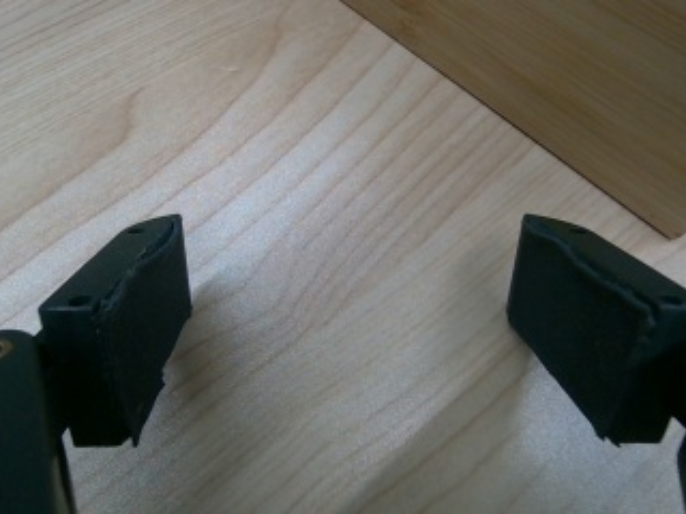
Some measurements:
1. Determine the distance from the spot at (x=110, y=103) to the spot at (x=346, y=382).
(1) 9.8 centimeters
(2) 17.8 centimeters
1
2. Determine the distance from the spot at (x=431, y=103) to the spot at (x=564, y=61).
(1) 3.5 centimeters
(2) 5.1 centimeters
1
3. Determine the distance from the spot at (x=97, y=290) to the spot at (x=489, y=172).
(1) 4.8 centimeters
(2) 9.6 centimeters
2
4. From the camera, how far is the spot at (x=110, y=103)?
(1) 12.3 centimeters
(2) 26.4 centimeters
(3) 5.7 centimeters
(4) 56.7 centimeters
1
